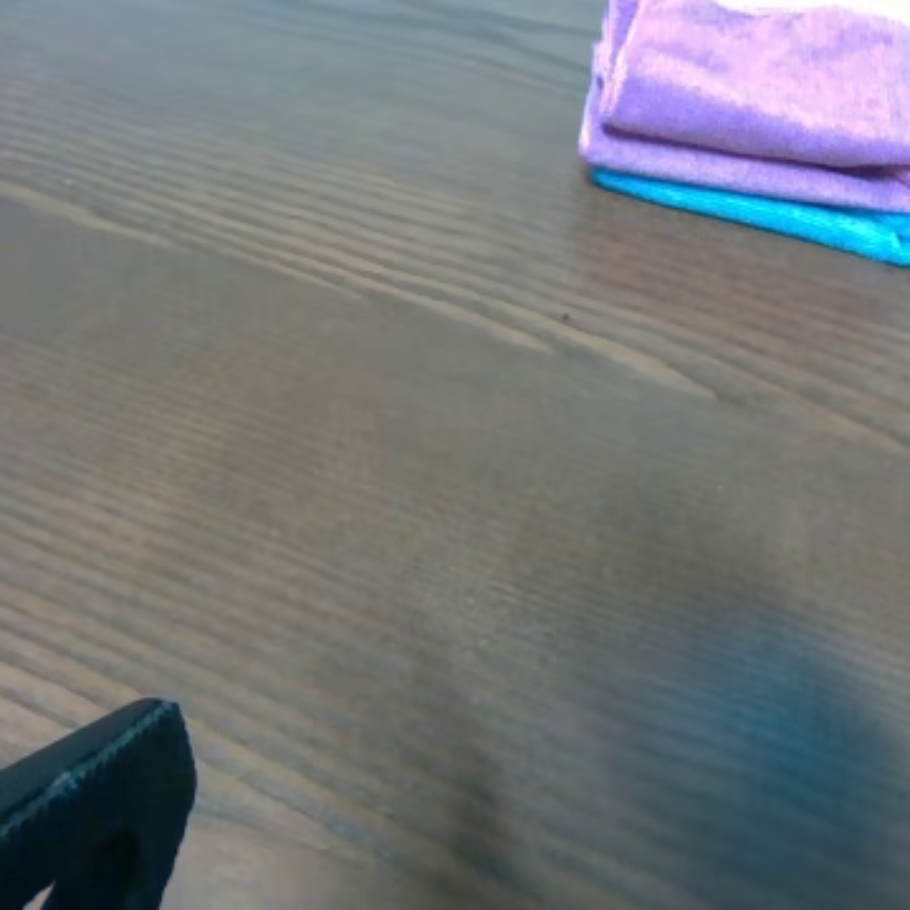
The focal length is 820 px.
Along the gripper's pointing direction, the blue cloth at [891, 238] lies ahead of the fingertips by 28.8 cm.
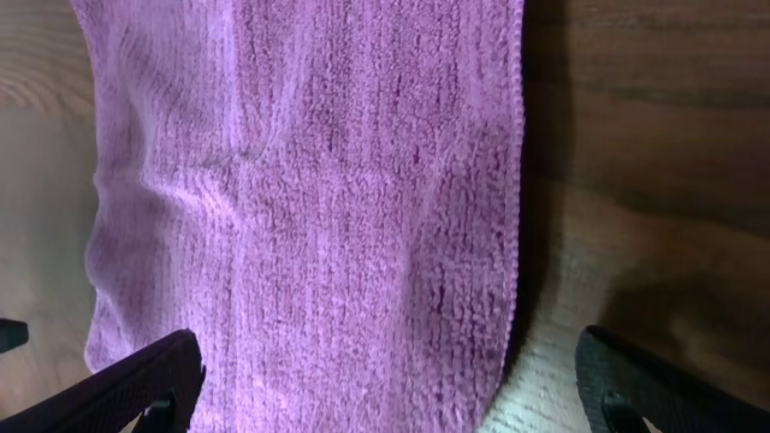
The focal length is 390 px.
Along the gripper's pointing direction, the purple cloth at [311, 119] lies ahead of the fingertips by 8.8 cm.
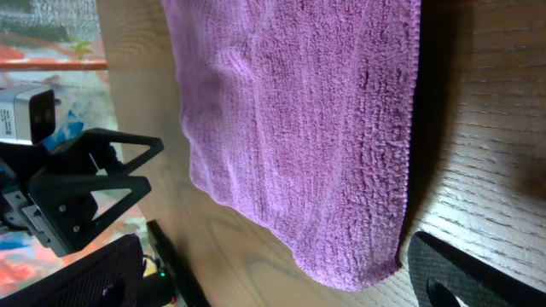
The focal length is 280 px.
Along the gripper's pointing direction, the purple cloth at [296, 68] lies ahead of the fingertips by 10.4 cm.
